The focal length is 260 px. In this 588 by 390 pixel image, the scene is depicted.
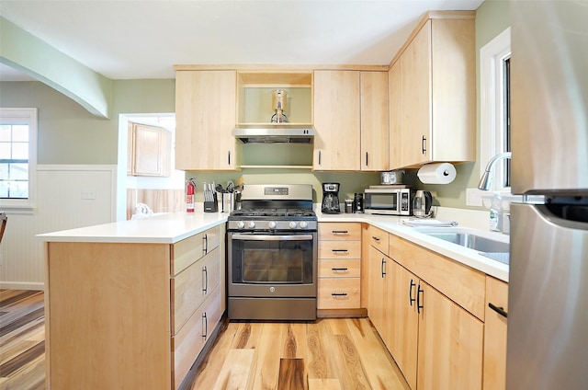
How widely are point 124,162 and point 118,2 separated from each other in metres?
1.78

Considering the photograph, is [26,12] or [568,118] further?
[26,12]

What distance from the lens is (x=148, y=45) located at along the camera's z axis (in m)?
2.21

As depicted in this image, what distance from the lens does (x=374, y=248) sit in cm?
202

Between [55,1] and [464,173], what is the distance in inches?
118

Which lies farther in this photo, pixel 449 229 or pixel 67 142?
pixel 67 142

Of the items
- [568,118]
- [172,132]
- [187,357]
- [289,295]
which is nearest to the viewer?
[568,118]

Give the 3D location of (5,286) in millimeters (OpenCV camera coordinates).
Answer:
(-3228, 1024, 2938)

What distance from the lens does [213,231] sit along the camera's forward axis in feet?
6.35

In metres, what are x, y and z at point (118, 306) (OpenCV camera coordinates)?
(-0.81, 0.52, 1.22)

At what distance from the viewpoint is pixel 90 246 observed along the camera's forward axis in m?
1.21

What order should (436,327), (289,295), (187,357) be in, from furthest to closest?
(289,295)
(187,357)
(436,327)

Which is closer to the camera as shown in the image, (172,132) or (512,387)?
(512,387)

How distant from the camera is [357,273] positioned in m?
2.27

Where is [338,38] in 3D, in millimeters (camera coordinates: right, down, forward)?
(355, -1248, 2088)

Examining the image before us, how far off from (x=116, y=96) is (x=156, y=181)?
177cm

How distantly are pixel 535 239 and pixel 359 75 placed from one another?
237 cm

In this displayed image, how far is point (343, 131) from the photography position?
8.38 ft

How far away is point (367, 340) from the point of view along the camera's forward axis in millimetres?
1963

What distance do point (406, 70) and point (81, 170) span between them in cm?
349

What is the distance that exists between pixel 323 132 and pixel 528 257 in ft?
7.02

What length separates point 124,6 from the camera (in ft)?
5.75

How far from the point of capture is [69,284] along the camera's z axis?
1215mm
